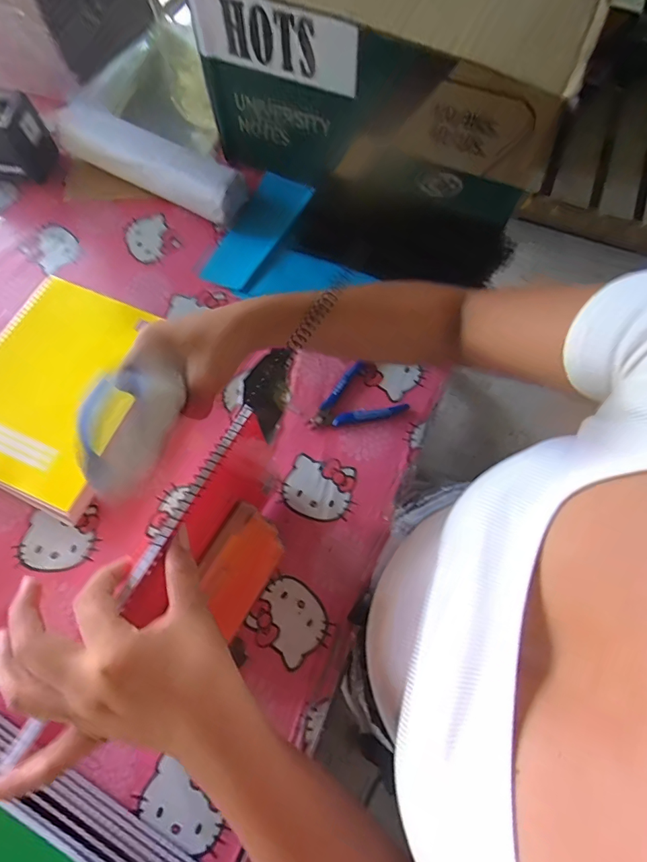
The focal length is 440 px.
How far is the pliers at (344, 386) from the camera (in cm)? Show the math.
Edges: (365, 365), (312, 423)
Physical size parallel to the image plane ≈ 9.5 cm
Size in pixels = √((365 − 312)² + (423 − 365)²) = 79 px
Distance = focal length × physical size ÷ size in pixels = 440 × 9.5 ÷ 79 = 52.9 cm
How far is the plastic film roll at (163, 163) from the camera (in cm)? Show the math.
Edges: (57, 117), (243, 205)
Physical size parallel to the image plane ≈ 30.2 cm
Size in pixels = √((243 − 57)² + (205 − 117)²) = 206 px
Distance = focal length × physical size ÷ size in pixels = 440 × 30.2 ÷ 206 = 64.5 cm
